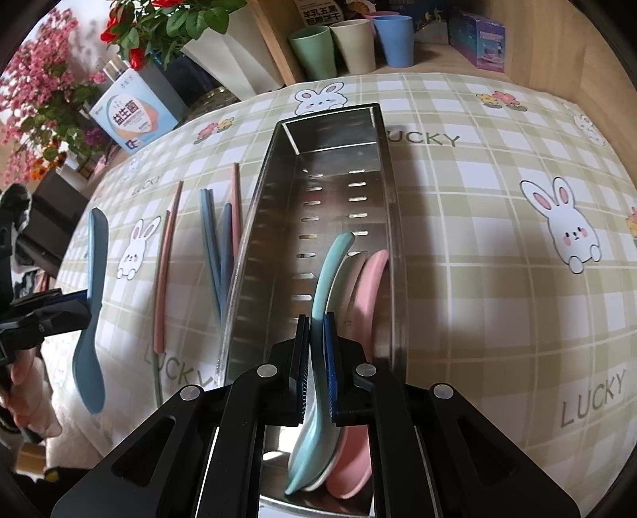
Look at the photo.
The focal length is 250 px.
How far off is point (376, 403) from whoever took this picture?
6.3 cm
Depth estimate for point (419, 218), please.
16.4 cm
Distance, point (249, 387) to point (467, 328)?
12.5 cm
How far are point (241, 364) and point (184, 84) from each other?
74.4 cm
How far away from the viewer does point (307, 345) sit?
9.6 cm
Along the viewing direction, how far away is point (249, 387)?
6.9 cm
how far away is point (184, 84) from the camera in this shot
48.4 cm
